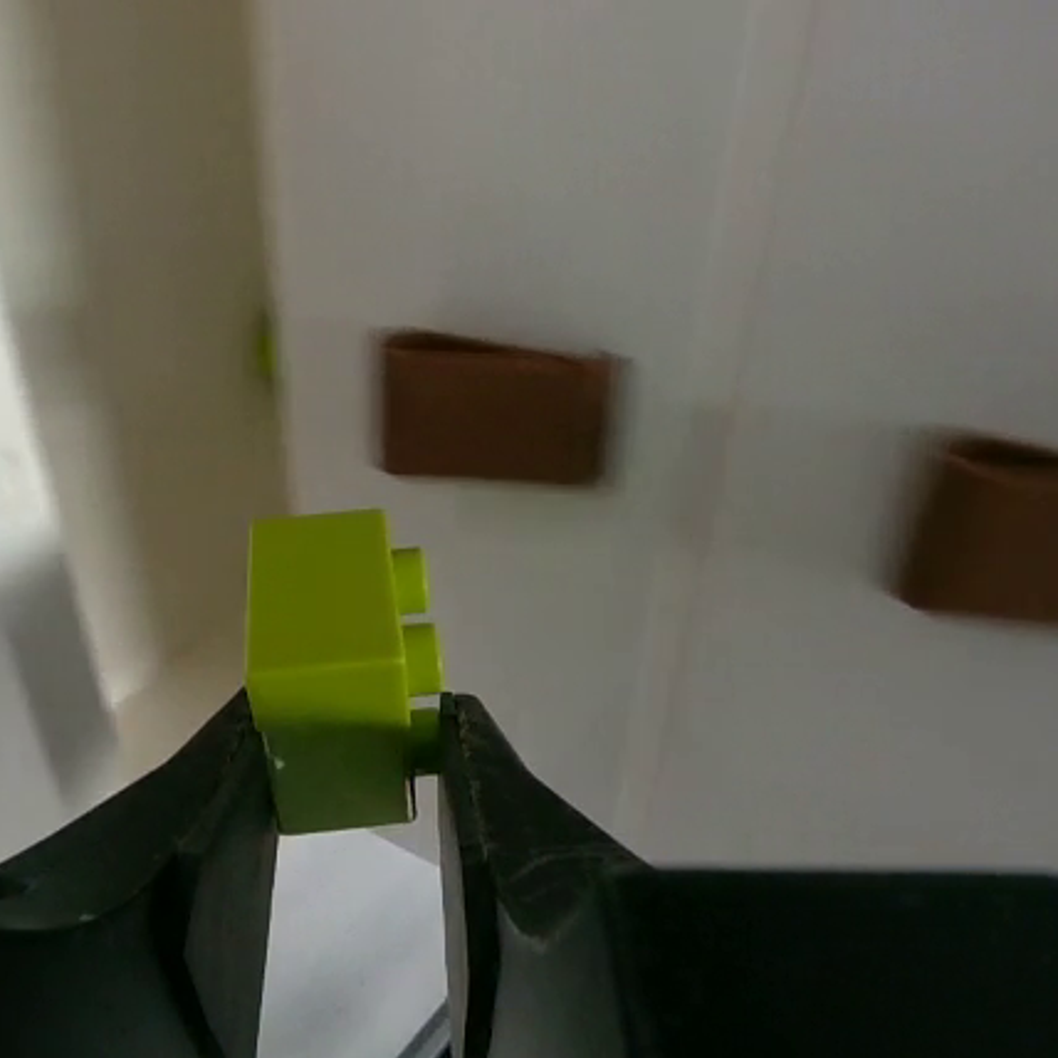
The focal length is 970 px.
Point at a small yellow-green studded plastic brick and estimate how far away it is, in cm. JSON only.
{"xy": [334, 661], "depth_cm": 12.4}
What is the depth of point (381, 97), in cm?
13.8
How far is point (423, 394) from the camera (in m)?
0.145
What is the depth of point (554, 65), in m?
0.124
